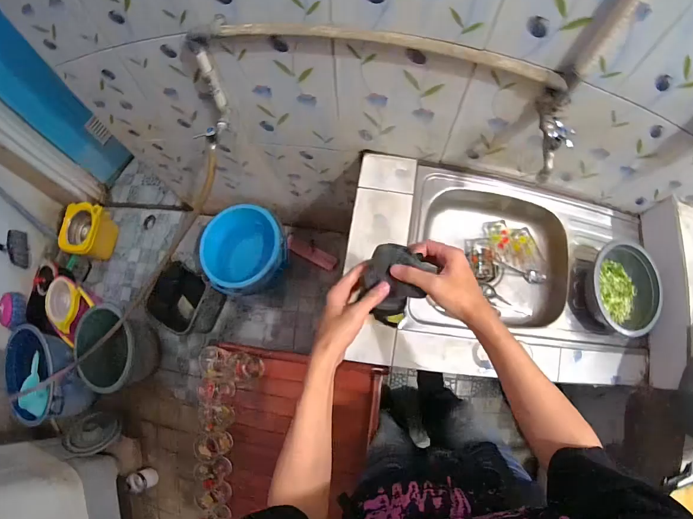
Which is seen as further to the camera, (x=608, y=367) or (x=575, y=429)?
(x=608, y=367)

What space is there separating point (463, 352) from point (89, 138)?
6.618 feet

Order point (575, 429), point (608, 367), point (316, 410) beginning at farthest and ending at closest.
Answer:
1. point (608, 367)
2. point (316, 410)
3. point (575, 429)

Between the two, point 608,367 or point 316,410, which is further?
point 608,367

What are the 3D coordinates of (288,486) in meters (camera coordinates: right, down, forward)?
(-0.078, 0.269, 0.373)

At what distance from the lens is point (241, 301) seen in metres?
1.473

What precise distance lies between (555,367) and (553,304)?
17.7 centimetres

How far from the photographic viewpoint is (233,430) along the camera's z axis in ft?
2.587

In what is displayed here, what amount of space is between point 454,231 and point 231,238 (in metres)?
0.828

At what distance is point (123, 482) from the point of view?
1.134 meters

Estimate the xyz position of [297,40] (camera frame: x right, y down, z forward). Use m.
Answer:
(-0.096, -0.382, 0.549)

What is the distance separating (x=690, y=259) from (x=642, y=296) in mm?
170

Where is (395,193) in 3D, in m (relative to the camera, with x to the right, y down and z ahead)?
(0.110, -0.153, 0.830)

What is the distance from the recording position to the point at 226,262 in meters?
1.377

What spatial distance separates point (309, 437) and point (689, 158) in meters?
0.917

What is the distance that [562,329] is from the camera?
29.61 inches

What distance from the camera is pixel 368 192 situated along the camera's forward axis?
83.2cm

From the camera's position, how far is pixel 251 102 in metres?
0.757

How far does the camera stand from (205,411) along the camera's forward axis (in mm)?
756

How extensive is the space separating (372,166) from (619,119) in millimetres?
556

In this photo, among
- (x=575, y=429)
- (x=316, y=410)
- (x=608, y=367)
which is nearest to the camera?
(x=575, y=429)

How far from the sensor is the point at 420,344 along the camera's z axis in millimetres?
740
